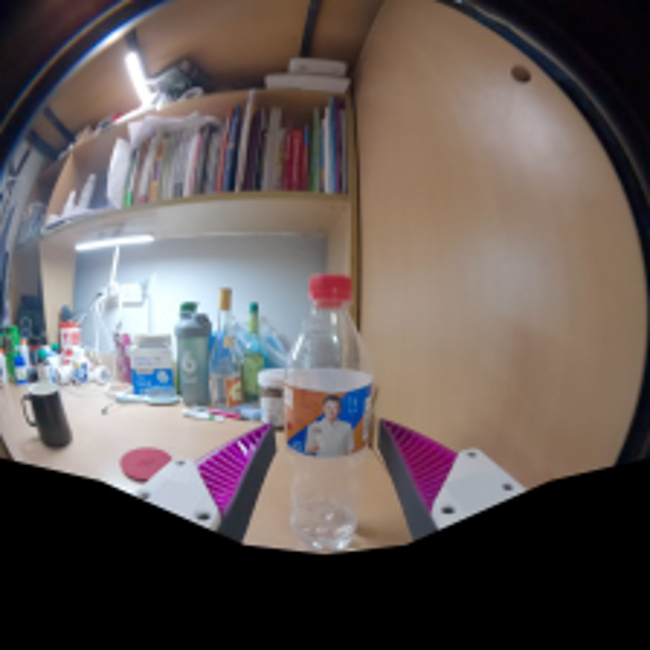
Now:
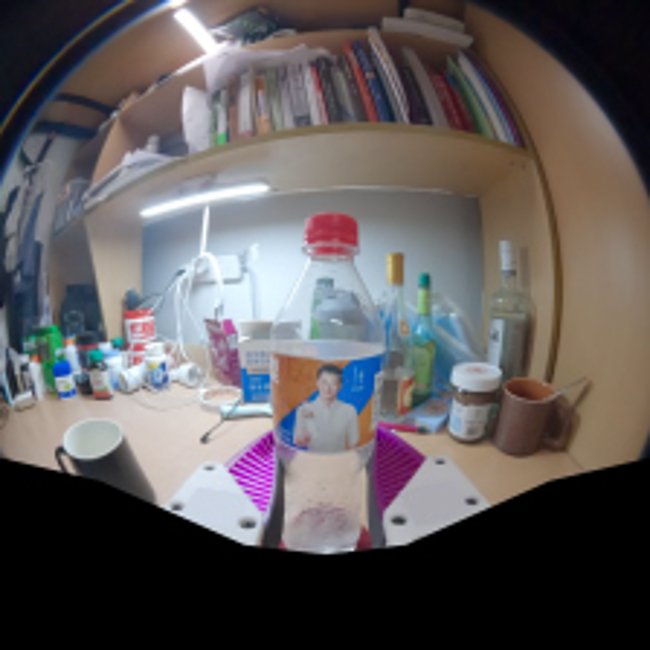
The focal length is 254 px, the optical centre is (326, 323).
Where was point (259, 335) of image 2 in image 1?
[144, 345]
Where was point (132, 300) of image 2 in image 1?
[65, 313]
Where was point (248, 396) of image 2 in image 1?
[136, 389]
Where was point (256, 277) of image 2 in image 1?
[152, 301]
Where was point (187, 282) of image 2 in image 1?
[102, 304]
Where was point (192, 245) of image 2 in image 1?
[110, 271]
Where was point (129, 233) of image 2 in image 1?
[67, 257]
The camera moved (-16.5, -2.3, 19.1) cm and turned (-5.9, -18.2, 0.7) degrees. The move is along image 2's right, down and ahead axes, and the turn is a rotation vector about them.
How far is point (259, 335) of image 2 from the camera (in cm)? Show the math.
Match in image 1: (144, 345)
Lens distortion: too large to triangulate
Depth by eye: about 49.8 cm
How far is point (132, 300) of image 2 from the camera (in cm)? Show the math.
Match in image 1: (65, 313)
Lens distortion: too large to triangulate
Depth by eye: about 56.7 cm
